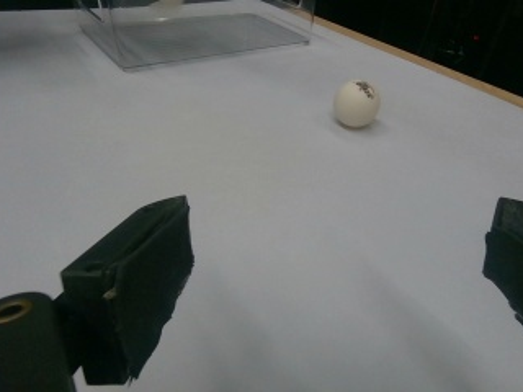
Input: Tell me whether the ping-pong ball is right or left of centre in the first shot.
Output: right
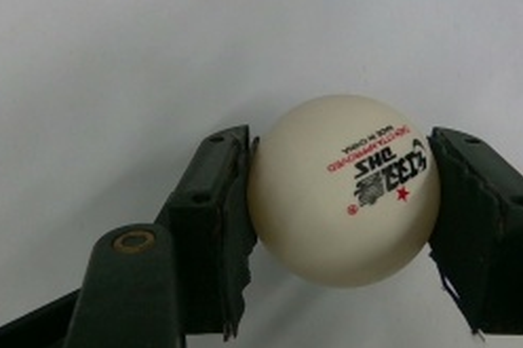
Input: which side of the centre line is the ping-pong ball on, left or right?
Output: right
